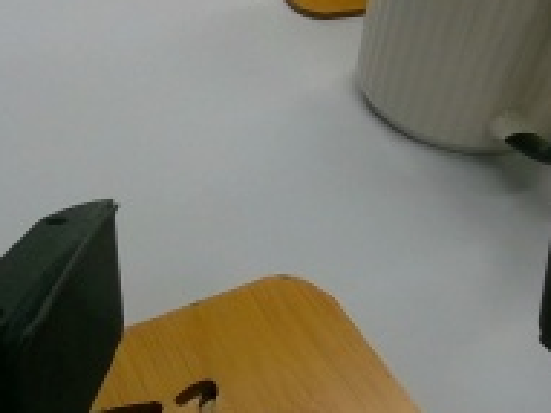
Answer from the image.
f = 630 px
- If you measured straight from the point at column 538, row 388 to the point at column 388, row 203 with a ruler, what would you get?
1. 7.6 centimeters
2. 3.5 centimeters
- 1
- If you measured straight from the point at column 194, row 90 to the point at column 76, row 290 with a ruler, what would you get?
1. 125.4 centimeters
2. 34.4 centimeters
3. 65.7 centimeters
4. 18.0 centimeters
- 4
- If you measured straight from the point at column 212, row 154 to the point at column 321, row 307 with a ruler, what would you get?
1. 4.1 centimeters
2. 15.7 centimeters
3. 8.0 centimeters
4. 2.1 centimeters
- 3
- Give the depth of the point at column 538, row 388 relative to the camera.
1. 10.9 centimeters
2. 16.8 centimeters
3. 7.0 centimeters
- 2
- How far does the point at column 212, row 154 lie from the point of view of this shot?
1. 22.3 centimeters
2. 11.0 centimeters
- 1
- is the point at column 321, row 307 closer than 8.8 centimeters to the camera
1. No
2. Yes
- 1
